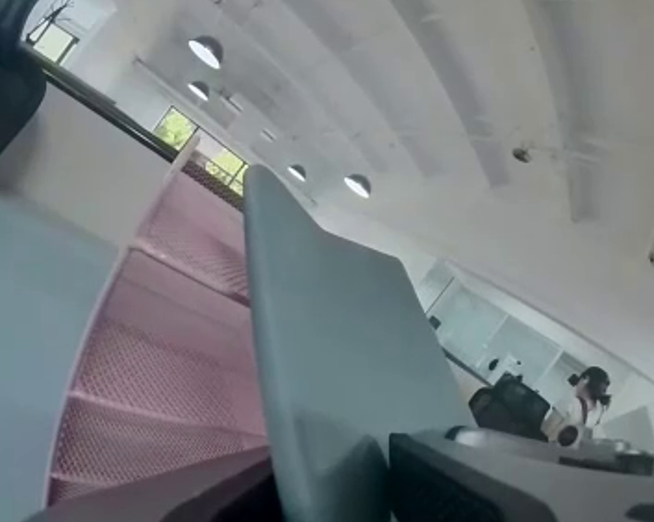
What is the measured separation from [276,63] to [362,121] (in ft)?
5.519

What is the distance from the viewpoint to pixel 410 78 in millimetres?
3244

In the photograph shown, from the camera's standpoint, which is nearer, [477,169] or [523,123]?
[523,123]

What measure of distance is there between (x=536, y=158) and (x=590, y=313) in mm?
1977

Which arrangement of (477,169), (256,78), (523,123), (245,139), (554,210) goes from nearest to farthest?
(523,123) < (554,210) < (477,169) < (256,78) < (245,139)

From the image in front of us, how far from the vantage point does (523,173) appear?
10.508 ft

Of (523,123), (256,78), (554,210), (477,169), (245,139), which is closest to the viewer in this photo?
(523,123)

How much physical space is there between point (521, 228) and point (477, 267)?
85.4 centimetres

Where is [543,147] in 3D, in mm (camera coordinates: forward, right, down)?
(2638, 2468, -1397)

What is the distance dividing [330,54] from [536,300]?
430.2cm

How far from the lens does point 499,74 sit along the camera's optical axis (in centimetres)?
237.5

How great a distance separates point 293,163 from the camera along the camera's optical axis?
623.6 cm

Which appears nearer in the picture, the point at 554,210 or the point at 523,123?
the point at 523,123

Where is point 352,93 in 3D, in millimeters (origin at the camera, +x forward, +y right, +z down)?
(3995, 366, -2580)

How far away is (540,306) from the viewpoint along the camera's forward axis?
2879mm

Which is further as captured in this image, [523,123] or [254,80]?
[254,80]

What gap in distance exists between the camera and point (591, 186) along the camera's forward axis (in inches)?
95.54

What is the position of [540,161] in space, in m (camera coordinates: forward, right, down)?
(2.816, 2.551, -1.280)

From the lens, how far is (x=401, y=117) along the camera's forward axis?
3.890 metres

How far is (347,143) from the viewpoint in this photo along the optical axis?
5049mm

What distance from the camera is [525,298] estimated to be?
304.7 centimetres

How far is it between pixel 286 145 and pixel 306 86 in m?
1.793

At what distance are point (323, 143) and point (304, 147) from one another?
0.563m
